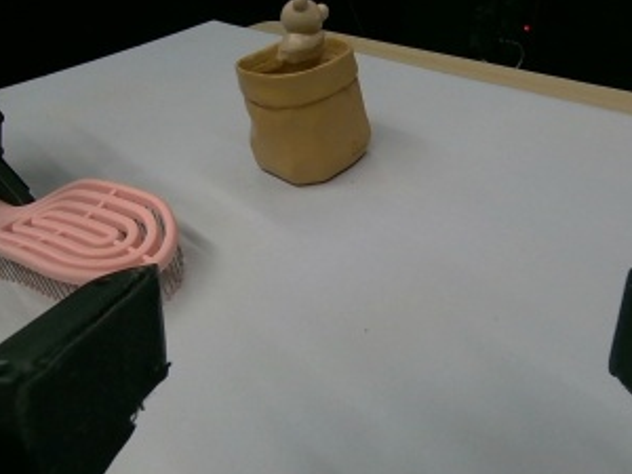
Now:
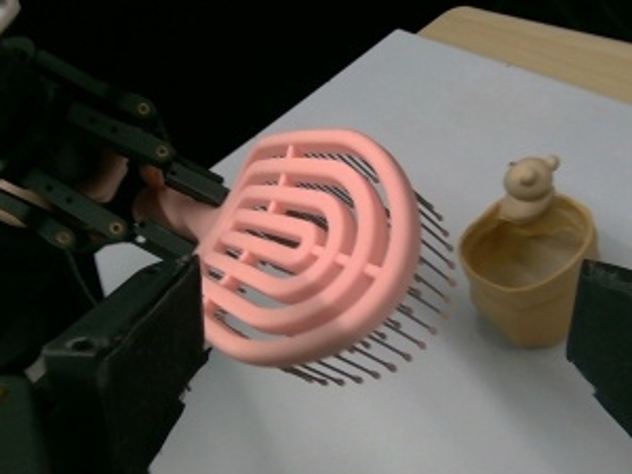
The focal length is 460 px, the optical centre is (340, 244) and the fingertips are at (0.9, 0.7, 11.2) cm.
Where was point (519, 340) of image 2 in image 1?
[295, 171]
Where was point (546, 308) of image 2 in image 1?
[315, 113]
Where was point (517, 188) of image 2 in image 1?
[291, 15]
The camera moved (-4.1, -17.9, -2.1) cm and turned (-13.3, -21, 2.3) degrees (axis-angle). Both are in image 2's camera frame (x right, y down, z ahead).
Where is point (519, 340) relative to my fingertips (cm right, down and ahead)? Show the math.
In image 1: (295, 171)
Lens distortion: small
Without the rotation = (295, 171) rotated by (13.3, 21, -2.3) degrees = (465, 48)
Parallax in y = 48 − 340 = -292 px
Pixels from centre = 48 − 244 = -196 px
Depth = (focal length × move down − pixels from centre × move ahead) ÷ parallax = (460 × (-17.9) − (-196) × (-2.1)) ÷ (-292) = (-8234 − 411.6) ÷ (-292) = -8645.6 ÷ (-292) = 29.6 cm
Right of the camera = (x − centre x) × depth ÷ focal length = (519 − 340) × 29.6 ÷ 460 = 11.5 cm
Down from the camera = (y − centre y) × depth ÷ focal length = (340 − 244) × 29.6 ÷ 460 = 6.2 cm
From the fingertips = (right, down, depth) − fingertips = (11.5, 6.2, 29.6) − (0.9, 0.7, 11.2) = (10.6, 5.5, 18.4) cm
If I closed now, would that point be between the fingertips? no
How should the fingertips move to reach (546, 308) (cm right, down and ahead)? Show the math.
In image 1: (315, 113)
Lens distortion: small
Without the rotation = (315, 113) rotated by (13.3, 21, -2.3) degrees = (487, -27)
Parallax in y = -27 − 308 = -335 px
Pixels from centre = -27 − 244 = -271 px
Depth = (focal length × move down − pixels from centre × move ahead) ÷ parallax = (460 × (-17.9) − (-271) × (-2.1)) ÷ (-335) = (-8234 − 569.1) ÷ (-335) = -8803.1 ÷ (-335) = 26.3 cm
Right of the camera = (x − centre x) × depth ÷ focal length = (546 − 340) × 26.3 ÷ 460 = 11.8 cm
Down from the camera = (y − centre y) × depth ÷ focal length = (308 − 244) × 26.3 ÷ 460 = 3.7 cm
From the fingertips = (right, down, depth) − fingertips = (11.8, 3.7, 26.3) − (0.9, 0.7, 11.2) = (10.9, 3.0, 15.1) cm
If I closed now, would that point be between the fingertips? no
